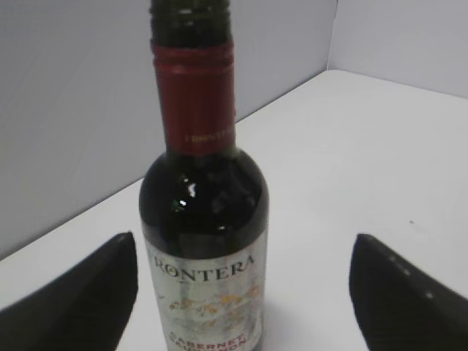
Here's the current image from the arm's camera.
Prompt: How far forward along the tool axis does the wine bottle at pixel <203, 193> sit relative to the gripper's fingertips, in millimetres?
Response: About 17 millimetres, forward only.

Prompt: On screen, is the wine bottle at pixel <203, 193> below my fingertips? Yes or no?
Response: No.

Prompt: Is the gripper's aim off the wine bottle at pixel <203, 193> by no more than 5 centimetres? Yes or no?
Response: yes

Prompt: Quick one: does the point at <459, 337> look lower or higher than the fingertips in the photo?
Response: The point at <459, 337> is lower in the photo.

